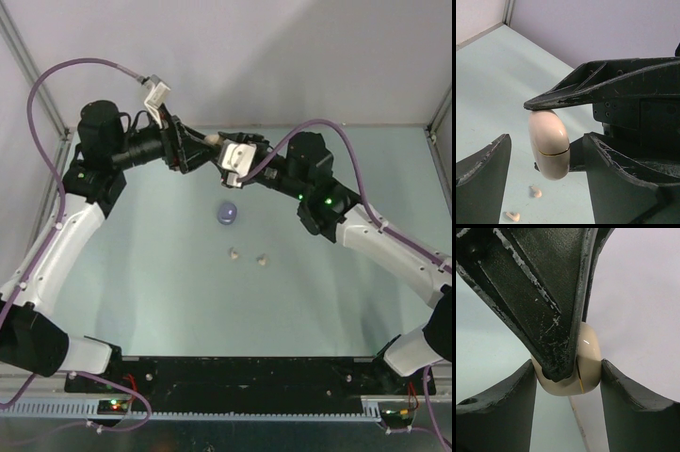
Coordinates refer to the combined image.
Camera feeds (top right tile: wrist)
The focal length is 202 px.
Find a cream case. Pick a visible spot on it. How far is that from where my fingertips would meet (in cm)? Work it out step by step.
Where the fingertips would meet: pixel (546, 138), depth ≈ 14.9 cm
Cream case: pixel (548, 145), depth ≈ 12.6 cm
Forward = object depth − fingertip depth = 12.6 − 14.9 = -2.3 cm
Right of the fingertips ≈ 0.2 cm
Down from the fingertips ≈ 0.2 cm
Distance = √(forward² + right² + down²) = √((-2.3)² + 0.2² + 0.2²) = 2.3 cm
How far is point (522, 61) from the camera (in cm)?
75.3
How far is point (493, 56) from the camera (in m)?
0.718
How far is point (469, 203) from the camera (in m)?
0.075
